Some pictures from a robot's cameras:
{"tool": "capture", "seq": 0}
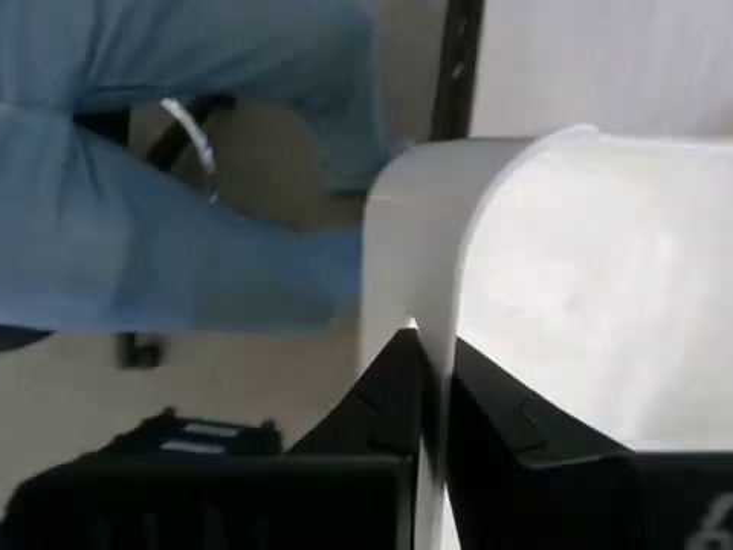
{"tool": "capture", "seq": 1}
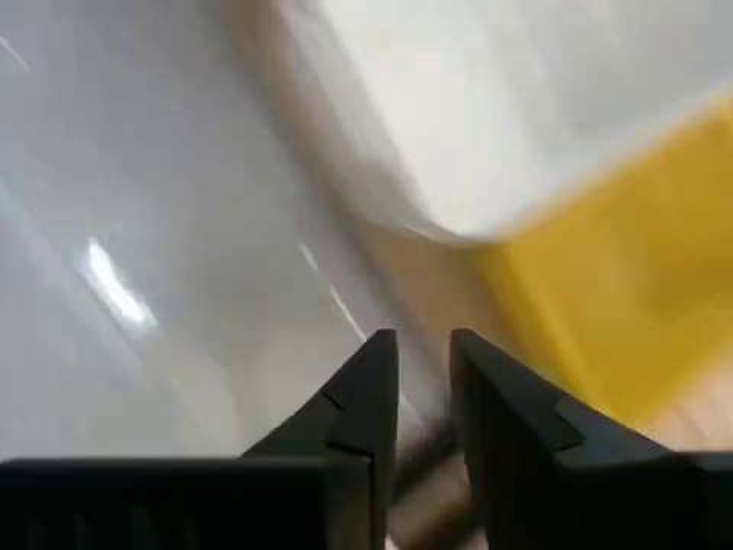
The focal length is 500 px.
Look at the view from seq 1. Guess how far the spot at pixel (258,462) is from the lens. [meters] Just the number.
0.036
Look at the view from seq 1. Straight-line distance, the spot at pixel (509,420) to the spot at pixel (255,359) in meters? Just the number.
0.242
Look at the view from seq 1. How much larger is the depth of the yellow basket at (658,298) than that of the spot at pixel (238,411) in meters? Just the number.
0.051
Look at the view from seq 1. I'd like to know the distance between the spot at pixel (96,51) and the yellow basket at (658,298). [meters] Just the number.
0.386
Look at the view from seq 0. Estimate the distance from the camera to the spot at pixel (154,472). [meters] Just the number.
0.035
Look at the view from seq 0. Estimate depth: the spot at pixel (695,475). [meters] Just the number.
0.034
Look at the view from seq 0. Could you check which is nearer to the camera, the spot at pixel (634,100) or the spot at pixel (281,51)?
spot at pixel (634,100)
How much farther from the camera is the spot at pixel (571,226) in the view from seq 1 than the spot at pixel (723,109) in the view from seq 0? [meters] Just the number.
0.062
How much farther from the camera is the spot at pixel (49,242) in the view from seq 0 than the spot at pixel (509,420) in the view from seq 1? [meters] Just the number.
0.321
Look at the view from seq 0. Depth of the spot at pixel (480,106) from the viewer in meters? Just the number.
0.280
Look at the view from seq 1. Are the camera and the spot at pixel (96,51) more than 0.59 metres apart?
No
